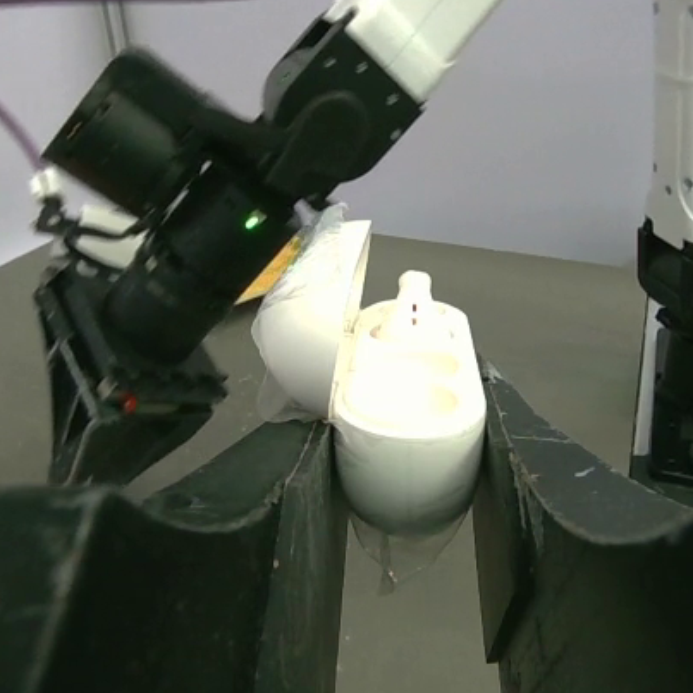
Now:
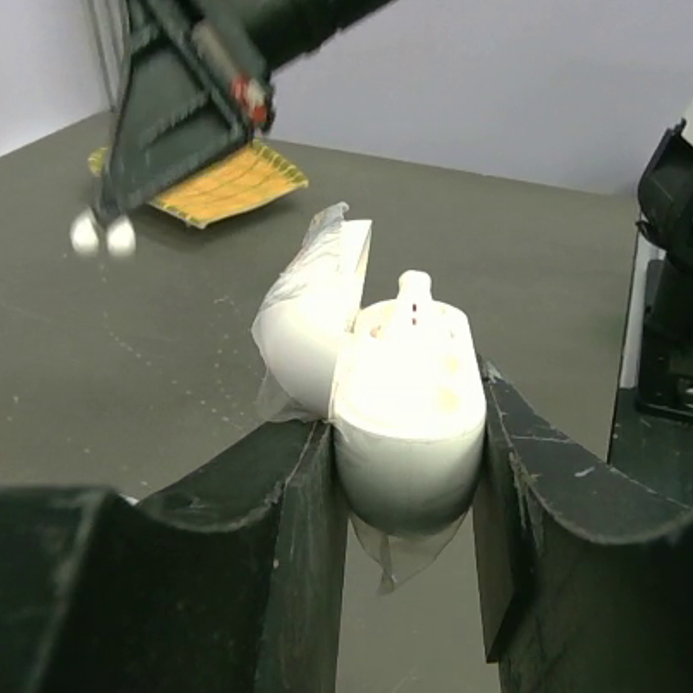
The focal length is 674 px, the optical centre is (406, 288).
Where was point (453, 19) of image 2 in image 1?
[459, 107]
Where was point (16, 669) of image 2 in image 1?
on the gripper
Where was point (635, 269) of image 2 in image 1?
[645, 339]
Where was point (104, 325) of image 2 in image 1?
hidden
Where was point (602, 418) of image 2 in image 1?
hidden
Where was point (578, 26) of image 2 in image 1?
[578, 109]
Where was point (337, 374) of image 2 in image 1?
moved
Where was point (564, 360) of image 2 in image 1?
[578, 429]
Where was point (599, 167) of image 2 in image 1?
[606, 239]
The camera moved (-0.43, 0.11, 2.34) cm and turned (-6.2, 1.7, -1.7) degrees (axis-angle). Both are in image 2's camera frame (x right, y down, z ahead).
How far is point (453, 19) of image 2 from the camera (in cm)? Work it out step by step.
Same point in image 1: (459, 107)
Lens distortion: small
Without the rotation = (459, 107) rotated by (6.2, -1.7, 1.7) degrees = (447, 28)
Shift in y = 28 - 19 = 9 px, too small to triangulate
Depth ≈ 75.2 cm
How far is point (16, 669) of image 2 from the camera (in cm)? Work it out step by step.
Same point in image 1: it moves with the camera, so can't triangulate
Depth ≈ 3.0 cm
